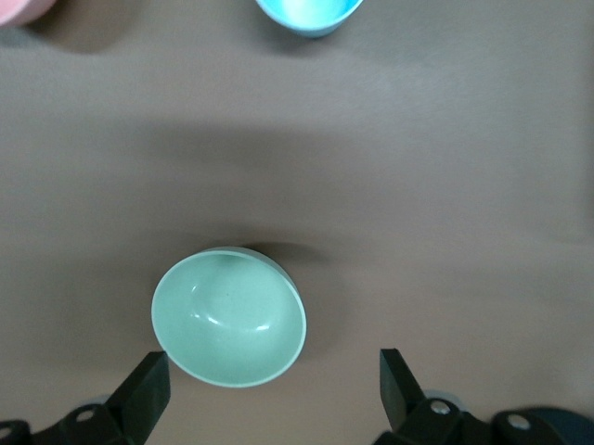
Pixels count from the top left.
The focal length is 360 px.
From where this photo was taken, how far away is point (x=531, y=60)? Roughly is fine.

Approx. 28 cm.

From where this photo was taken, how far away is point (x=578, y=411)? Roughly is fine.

Approx. 38 cm.

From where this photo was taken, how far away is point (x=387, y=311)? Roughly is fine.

Approx. 36 cm.

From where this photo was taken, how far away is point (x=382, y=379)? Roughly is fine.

Approx. 14 cm.

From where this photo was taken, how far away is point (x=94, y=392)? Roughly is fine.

Approx. 41 cm.

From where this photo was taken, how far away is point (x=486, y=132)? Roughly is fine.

Approx. 30 cm.

